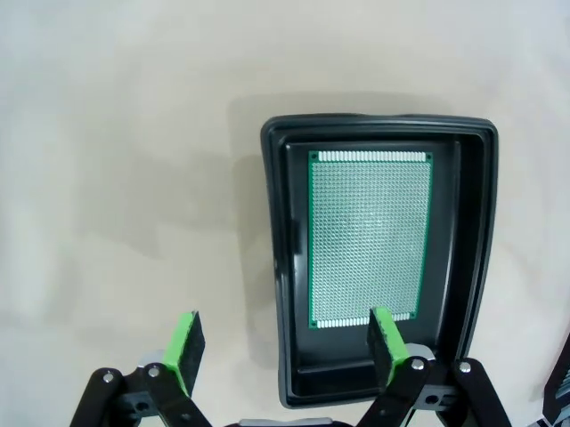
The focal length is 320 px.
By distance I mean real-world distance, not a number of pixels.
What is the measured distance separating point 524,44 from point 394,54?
0.12 meters

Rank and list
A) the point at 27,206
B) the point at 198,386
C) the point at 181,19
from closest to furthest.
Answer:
the point at 181,19 → the point at 27,206 → the point at 198,386

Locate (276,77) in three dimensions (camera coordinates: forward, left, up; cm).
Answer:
(17.2, 0.5, 8.0)

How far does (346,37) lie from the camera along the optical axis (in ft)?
0.55

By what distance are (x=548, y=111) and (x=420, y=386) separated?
9.18 inches

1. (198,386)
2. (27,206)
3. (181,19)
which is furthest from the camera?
(198,386)

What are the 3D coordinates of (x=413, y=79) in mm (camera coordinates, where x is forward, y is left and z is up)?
(174, -79, 85)

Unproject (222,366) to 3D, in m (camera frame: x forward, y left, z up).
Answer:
(0.223, 0.048, -0.112)

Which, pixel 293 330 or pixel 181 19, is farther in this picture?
pixel 293 330

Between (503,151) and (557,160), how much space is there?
0.07 metres

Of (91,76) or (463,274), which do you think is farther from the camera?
(463,274)

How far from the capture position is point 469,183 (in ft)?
0.60

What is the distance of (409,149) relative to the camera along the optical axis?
185 millimetres

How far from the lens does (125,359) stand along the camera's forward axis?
0.22 meters

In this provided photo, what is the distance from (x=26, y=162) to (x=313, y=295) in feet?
0.74

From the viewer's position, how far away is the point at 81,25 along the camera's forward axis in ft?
0.50

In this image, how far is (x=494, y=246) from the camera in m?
0.21

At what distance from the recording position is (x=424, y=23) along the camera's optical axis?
0.537ft

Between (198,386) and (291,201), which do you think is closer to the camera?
(291,201)

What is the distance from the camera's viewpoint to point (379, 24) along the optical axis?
16.4 centimetres

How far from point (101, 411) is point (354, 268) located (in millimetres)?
167

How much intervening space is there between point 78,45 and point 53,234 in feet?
0.43

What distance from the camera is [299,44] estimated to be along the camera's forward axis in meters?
0.17
